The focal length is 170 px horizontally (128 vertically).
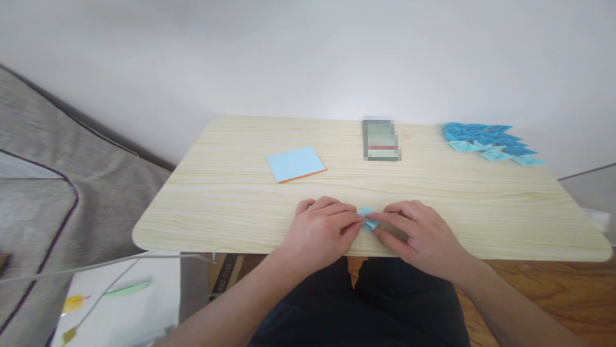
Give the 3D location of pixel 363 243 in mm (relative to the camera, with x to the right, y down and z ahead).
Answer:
(89, 146, 255)

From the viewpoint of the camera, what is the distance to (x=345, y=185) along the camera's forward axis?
1.034 ft

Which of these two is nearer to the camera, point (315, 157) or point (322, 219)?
point (322, 219)

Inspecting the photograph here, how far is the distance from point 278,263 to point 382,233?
0.15 meters

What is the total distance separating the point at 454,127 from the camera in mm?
373

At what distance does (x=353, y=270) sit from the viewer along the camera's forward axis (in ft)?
1.44

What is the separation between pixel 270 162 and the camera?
0.36 meters

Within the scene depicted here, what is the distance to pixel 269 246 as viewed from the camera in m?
0.27

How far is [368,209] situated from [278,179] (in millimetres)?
184

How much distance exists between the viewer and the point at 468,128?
0.36 m

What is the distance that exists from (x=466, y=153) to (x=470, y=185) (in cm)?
11.4

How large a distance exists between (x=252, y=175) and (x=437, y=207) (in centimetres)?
35.6

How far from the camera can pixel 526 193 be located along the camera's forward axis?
0.918 ft

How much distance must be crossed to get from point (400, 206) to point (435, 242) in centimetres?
7.4

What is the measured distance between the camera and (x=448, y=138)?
1.187 feet

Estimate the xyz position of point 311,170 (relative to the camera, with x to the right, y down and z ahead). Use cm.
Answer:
(0.8, -0.9, 34.1)

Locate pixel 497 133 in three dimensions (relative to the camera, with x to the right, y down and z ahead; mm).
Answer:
(474, -135, 353)

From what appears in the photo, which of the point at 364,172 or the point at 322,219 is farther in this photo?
the point at 364,172

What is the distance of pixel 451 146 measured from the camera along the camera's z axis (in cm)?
34.9

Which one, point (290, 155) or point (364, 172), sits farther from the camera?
point (290, 155)

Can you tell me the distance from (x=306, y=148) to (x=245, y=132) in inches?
6.50
